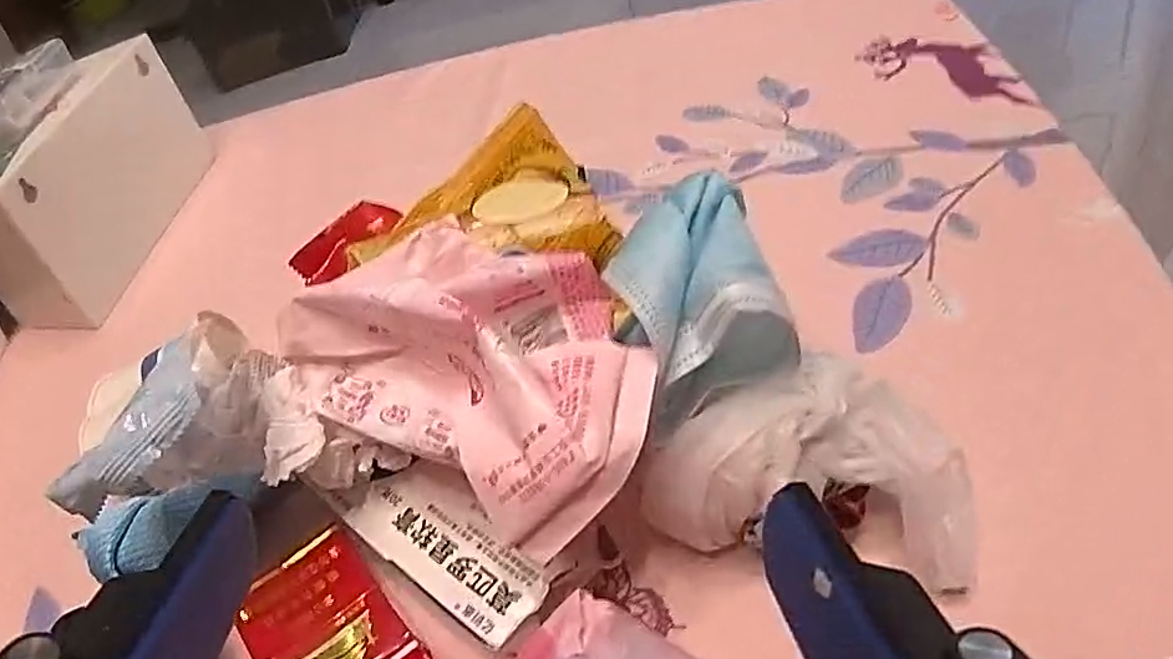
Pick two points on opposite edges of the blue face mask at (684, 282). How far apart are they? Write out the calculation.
True size ~ 6.2 cm
Edge pixels: (652, 205), (729, 391)
Size in pixels = sqrt((729 - 652)**2 + (391 - 205)**2) = 201 px
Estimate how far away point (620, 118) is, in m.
0.45
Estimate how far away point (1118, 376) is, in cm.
24.0
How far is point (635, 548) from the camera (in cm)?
26.2
